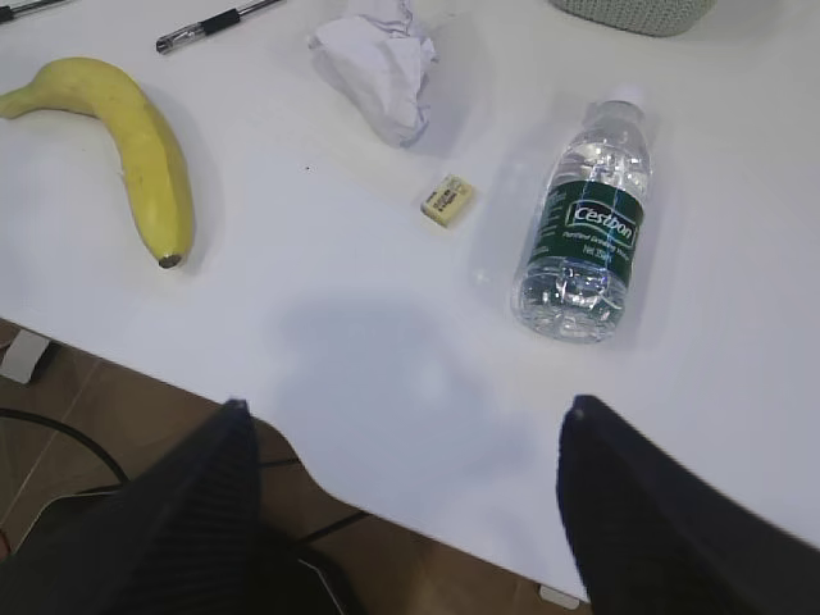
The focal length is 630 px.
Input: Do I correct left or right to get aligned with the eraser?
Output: Right.
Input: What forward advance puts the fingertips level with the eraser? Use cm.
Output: 30.3 centimeters.
